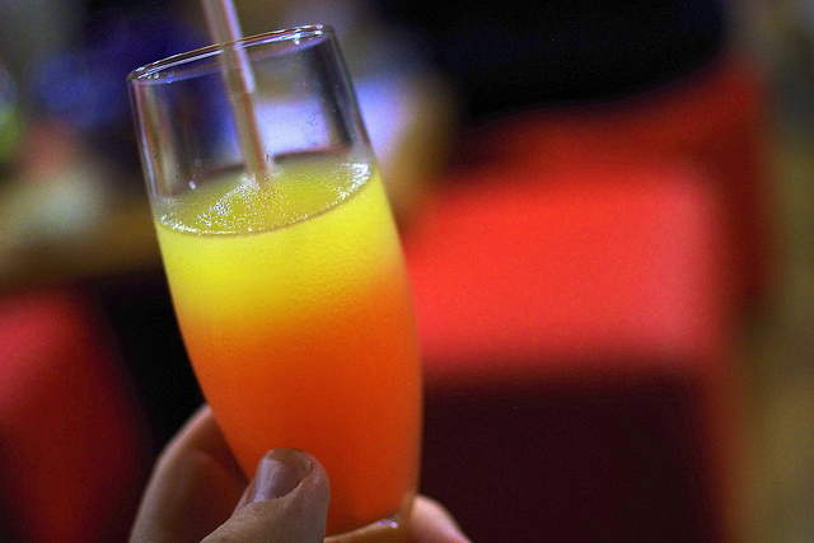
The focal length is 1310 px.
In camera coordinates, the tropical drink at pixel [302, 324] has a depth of 0.324 m.
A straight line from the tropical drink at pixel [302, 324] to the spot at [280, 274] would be 0.014 m long.
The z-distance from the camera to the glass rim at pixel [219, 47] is 0.322 m.
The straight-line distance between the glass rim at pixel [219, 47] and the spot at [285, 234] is 0.049 m.
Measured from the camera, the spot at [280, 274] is 0.321 m away.
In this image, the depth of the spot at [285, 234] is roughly 0.319 m.
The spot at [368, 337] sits 0.331 m from the camera.
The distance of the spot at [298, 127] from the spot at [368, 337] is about 0.057 m.
